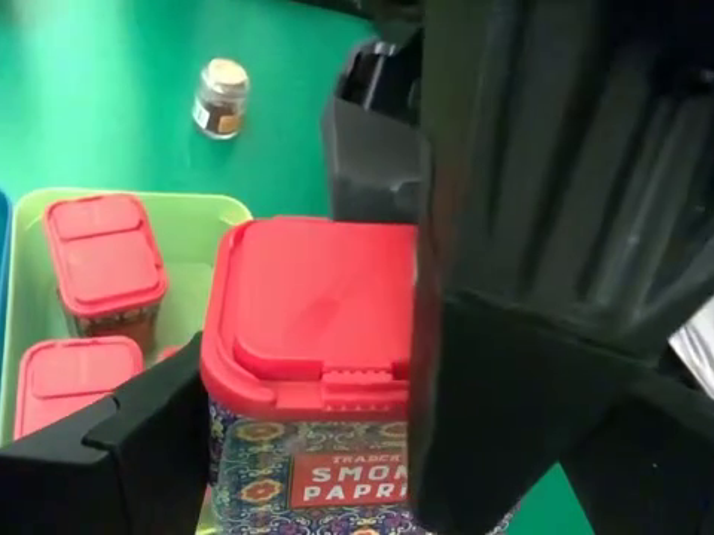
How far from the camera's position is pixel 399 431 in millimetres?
79

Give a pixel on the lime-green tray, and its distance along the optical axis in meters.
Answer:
(33,208), 0.250 meters

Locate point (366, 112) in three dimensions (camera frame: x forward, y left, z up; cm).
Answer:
(13.6, -0.2, 4.4)

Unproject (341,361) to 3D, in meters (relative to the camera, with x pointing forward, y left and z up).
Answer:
(0.071, 0.002, -0.014)

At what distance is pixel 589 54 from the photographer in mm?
44

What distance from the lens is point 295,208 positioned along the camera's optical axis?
42.0cm

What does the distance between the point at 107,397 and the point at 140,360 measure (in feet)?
0.520

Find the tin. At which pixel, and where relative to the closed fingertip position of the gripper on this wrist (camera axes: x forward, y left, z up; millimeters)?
(316, 312), offset (-34, 11, 13)

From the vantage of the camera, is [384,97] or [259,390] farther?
[384,97]

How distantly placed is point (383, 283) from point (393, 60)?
87 millimetres

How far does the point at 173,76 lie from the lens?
1.528ft

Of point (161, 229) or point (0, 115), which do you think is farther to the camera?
point (0, 115)

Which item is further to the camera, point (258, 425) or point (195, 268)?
point (195, 268)

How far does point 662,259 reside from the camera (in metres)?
0.053

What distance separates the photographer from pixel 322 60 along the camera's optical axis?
568 millimetres

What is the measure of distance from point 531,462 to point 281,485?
0.042m

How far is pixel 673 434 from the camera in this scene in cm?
6.7

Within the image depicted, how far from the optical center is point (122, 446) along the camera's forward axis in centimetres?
5.9
